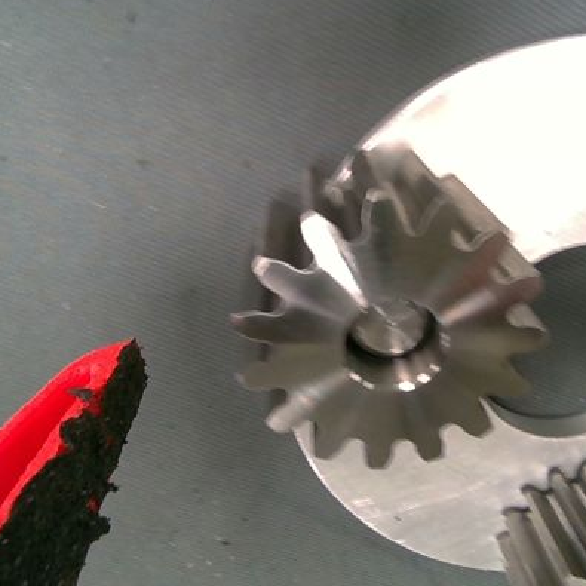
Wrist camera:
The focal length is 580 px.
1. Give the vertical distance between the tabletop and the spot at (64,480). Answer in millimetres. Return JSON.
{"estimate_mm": 62}
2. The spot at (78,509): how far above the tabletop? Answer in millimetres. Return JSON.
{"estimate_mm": 61}
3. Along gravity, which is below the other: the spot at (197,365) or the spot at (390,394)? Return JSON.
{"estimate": "spot at (197,365)"}
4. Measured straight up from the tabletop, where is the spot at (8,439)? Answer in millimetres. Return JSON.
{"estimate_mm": 59}
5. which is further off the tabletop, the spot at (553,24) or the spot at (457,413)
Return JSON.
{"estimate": "spot at (457,413)"}
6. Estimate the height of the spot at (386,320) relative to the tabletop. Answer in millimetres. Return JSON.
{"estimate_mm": 33}
